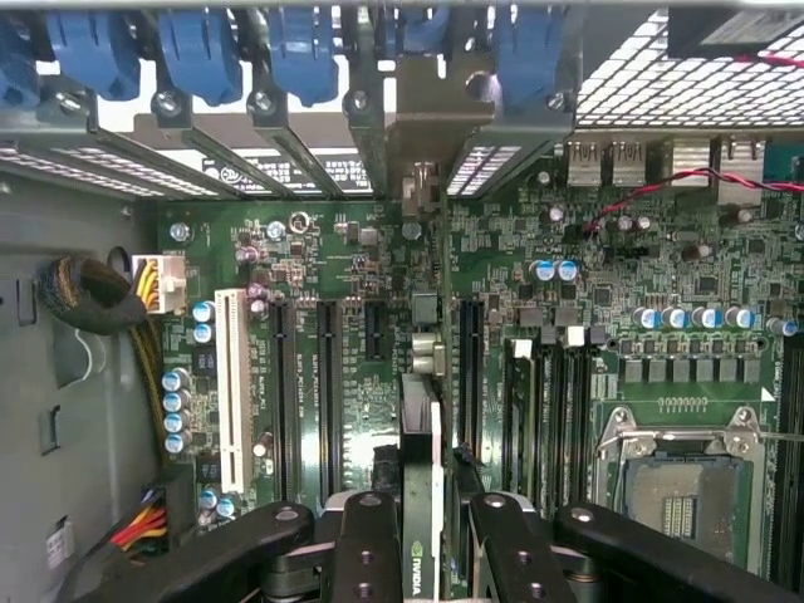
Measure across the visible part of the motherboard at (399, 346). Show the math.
Physical size ≈ 28.0 cm
Edge pixels: (163, 326), (789, 380)
Size in the image = √((789 - 163)² + (380 - 326)²) = 628 px
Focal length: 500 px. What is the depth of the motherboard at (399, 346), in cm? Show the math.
Depth = focal length × physical size / size in the image = 500 × 28.0 / 628 = 22.3 cm
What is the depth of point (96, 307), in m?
0.16
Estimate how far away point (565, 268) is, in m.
0.21
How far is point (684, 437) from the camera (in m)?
0.22
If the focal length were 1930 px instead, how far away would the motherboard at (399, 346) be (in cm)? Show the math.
Depth = focal length × physical size / size in the image = 1930 × 28.0 / 628 = 86.1 cm
